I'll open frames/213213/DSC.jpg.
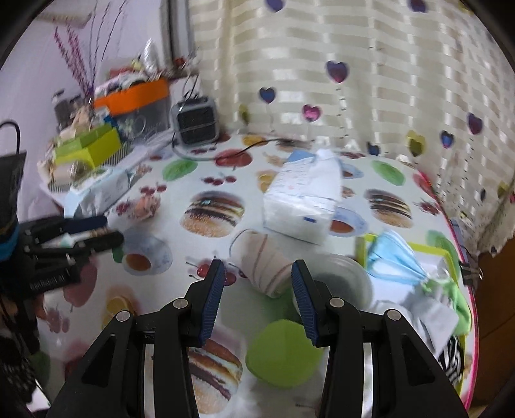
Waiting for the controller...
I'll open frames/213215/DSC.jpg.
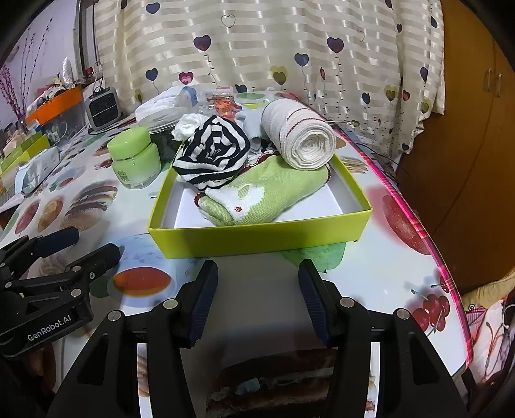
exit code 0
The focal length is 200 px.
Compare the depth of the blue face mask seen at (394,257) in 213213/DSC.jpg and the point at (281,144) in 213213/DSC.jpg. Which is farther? The point at (281,144) in 213213/DSC.jpg.
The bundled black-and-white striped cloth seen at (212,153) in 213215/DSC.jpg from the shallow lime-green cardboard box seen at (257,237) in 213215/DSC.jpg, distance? 6.6 cm.
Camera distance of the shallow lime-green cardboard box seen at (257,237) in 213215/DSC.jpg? 11.9 cm.
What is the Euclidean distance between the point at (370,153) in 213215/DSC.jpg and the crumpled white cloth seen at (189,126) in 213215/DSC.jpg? 64.9 cm.
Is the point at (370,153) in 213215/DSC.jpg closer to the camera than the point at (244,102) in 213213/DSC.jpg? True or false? False.
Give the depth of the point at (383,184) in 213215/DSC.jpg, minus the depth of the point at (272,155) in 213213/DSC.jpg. -24.4 cm.
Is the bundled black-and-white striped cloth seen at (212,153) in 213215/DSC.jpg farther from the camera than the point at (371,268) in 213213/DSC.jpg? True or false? False.
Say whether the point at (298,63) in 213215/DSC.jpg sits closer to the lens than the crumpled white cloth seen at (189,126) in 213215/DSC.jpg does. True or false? False.
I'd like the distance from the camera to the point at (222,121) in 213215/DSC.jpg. 14.9 cm.
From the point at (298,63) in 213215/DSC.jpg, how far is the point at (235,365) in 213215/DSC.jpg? 69.3 cm.
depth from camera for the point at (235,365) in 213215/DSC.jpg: 8.3 cm.
